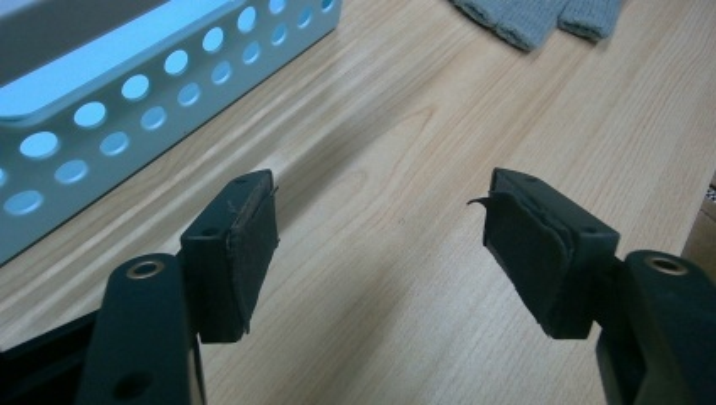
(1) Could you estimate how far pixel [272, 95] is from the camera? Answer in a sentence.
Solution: From the viewpoint of this photo, pixel [272, 95] is 0.164 m away.
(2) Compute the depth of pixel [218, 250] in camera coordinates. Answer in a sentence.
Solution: Looking through the camera, pixel [218, 250] is about 0.071 m away.
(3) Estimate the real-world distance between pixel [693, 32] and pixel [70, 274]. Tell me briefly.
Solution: Straight-line distance, pixel [693, 32] to pixel [70, 274]: 0.346 m.
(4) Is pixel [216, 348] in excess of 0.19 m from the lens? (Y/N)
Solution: N.
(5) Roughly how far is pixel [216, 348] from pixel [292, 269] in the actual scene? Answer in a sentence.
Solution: From pixel [216, 348] to pixel [292, 269] it is 0.036 m.
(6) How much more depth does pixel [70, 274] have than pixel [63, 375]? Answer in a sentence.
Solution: Depth-wise, pixel [70, 274] exceeds pixel [63, 375] by 0.064 m.
